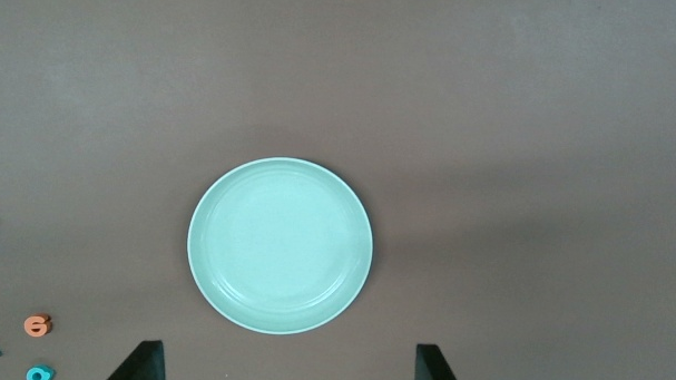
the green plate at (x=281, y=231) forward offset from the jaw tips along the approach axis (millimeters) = 320
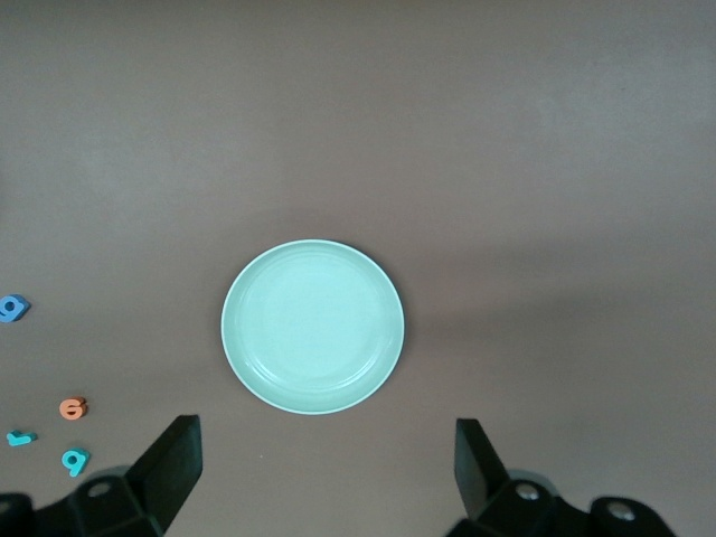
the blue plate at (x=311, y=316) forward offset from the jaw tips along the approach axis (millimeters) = 328
